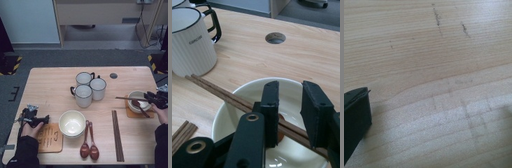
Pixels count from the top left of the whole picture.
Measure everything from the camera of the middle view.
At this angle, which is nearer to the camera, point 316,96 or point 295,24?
point 316,96

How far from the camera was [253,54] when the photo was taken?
13.08 inches

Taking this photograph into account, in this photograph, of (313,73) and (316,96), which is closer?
(316,96)

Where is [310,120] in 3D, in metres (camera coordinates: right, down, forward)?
(0.030, 0.020, 0.080)

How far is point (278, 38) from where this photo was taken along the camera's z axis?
1.208ft

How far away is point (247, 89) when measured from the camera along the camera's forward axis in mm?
189

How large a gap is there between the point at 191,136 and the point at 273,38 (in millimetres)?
270

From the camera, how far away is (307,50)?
1.056 ft

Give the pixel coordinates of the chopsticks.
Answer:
(218, 92)

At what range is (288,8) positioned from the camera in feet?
5.665

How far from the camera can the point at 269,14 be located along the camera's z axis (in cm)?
155.6

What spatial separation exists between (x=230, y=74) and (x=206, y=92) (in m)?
0.054

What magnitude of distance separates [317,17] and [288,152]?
1.703 metres

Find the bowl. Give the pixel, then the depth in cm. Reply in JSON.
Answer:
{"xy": [245, 87], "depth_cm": 18.6}

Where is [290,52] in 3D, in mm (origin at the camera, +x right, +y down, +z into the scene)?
(76, -68, 323)

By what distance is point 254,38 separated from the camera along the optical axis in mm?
369

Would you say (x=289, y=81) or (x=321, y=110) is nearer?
(x=321, y=110)

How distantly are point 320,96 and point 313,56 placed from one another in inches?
9.91

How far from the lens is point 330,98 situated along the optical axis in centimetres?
23.8
